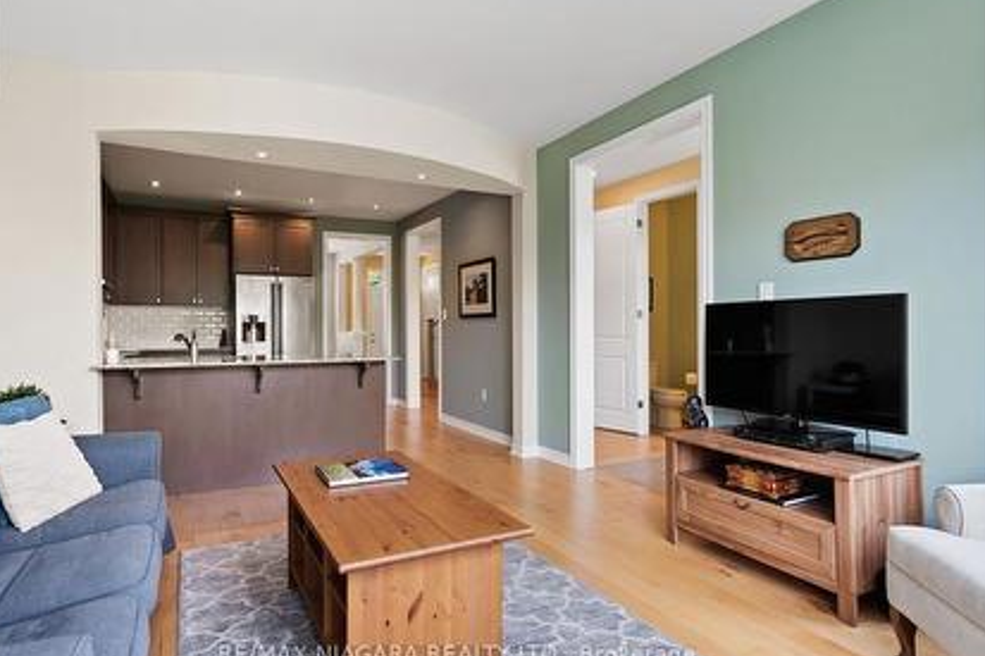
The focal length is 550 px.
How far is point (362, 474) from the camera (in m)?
2.191
